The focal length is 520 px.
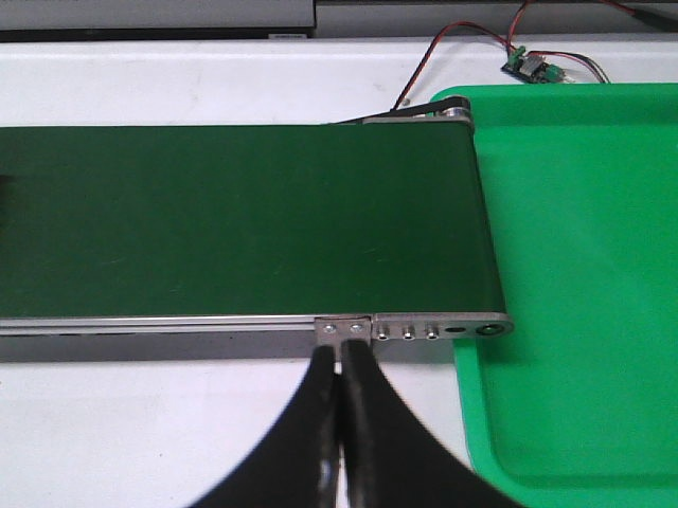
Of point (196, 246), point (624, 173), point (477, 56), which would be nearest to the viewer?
point (196, 246)

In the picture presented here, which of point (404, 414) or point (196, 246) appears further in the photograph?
point (196, 246)

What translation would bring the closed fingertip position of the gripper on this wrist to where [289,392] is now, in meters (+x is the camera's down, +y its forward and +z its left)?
(0.068, 0.230, 0.033)

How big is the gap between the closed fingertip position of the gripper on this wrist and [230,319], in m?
0.194

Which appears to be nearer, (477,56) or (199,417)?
(199,417)

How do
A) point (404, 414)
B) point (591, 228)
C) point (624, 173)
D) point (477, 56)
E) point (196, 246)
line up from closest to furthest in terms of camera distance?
point (404, 414) → point (196, 246) → point (591, 228) → point (624, 173) → point (477, 56)

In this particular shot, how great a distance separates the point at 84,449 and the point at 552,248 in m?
0.350

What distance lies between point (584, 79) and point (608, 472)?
349 mm

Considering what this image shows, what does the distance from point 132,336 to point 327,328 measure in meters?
0.117

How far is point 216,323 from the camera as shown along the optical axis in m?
0.300

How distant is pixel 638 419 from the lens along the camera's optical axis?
1.082 ft

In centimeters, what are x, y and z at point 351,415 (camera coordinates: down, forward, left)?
(2.8, 8.6, -0.3)

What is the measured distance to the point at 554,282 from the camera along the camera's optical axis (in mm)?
381

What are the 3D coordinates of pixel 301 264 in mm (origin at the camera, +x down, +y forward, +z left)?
(14, 317, 21)

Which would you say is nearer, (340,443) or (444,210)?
(340,443)

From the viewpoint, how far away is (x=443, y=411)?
13.26 inches

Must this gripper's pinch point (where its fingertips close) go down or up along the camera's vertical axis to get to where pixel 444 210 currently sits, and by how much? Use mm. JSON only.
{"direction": "up", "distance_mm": 52}

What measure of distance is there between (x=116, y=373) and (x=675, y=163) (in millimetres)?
464

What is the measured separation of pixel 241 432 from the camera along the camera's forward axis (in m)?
0.334

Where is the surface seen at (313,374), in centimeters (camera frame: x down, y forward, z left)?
(2.4, 9.6, 0.4)

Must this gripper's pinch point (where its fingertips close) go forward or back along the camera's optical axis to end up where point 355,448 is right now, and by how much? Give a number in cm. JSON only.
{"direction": "back", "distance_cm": 3.7}

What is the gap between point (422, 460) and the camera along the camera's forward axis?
0.227 ft

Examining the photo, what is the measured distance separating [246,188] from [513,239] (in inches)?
8.08

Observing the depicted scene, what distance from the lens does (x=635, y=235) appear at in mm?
400

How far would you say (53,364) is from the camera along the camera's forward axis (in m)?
0.358

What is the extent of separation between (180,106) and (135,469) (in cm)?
31.1

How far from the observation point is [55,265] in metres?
0.318
